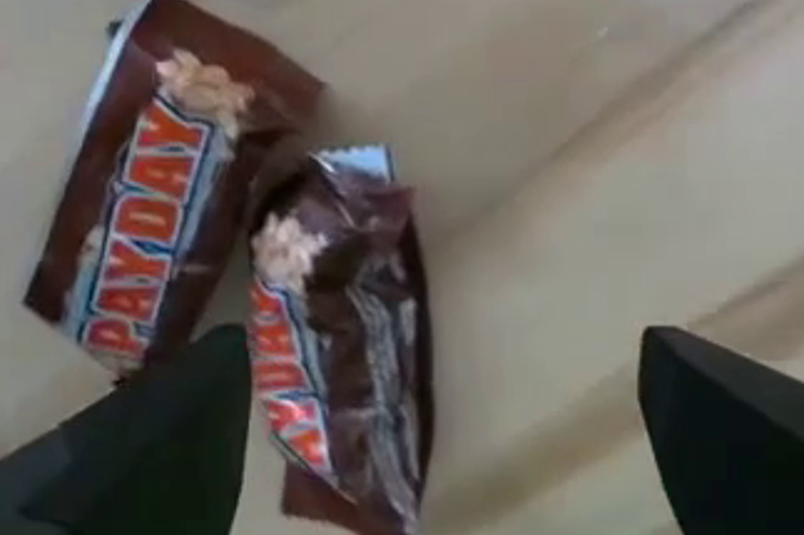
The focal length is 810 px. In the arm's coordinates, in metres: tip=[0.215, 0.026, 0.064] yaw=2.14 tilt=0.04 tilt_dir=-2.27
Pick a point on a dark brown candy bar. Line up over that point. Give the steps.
Dark brown candy bar: at (337, 327)
Spot straight below the gripper: (425, 200)
Error right in the picture ≈ -0.018 m
Error up in the picture ≈ -0.021 m
Picture right, in the arm's axes = (cos(yaw), sin(yaw)) = (cos(2.14), sin(2.14)) = (-0.539, 0.842)
Picture up, in the arm's axes = (-sin(yaw), cos(yaw)) = (-0.842, -0.539)
Move = error right × picture right + error up × picture up = -0.018 × (-0.539, 0.842) + (-0.021) × (-0.842, -0.539) = (0.027, -0.004) m
New position = tip + move = (0.215, 0.026) + (0.027, -0.004) = (0.242, 0.022) m
Length of the move = √(0.027² + (-0.004)²) = 0.027 m
Lined up before moving (within 0.02 m)? 0.027 ≥ 0.02, so no
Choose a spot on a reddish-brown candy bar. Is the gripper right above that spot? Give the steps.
Reddish-brown candy bar: at (205, 95)
Spot straight below the gripper: (425, 200)
Error right in the picture ≈ -0.043 m
Error up in the picture ≈ 0.027 m
Picture right, in the arm's axes = (cos(yaw), sin(yaw)) = (cos(2.14), sin(2.14)) = (-0.539, 0.842)
Picture up, in the arm's axes = (-sin(yaw), cos(yaw)) = (-0.842, -0.539)
Move = error right × picture right + error up × picture up = -0.043 × (-0.539, 0.842) + 0.027 × (-0.842, -0.539) = (0.000, -0.051) m
New position = tip + move = (0.215, 0.026) + (0.000, -0.051) = (0.215, -0.025) m
Length of the move = √(0.000² + (-0.051)²) = 0.051 m
Lined up (within 0.02 m)? 0.051 ≥ 0.02, so no
